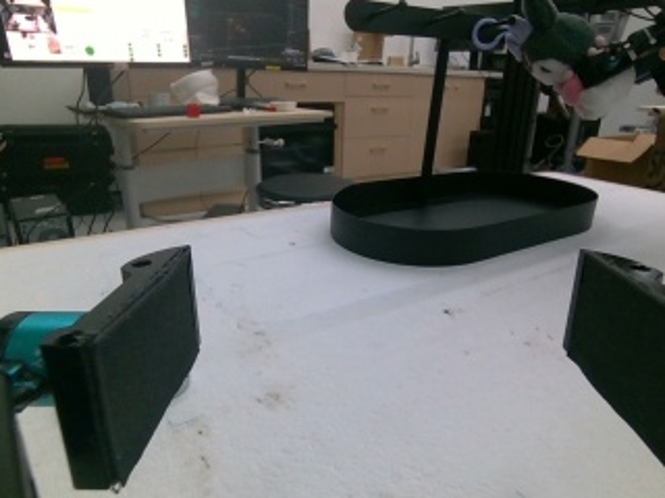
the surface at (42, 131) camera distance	2.23 m
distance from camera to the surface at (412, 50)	3.21 m
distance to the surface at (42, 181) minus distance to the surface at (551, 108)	-1.05 m
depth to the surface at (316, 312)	0.27 m
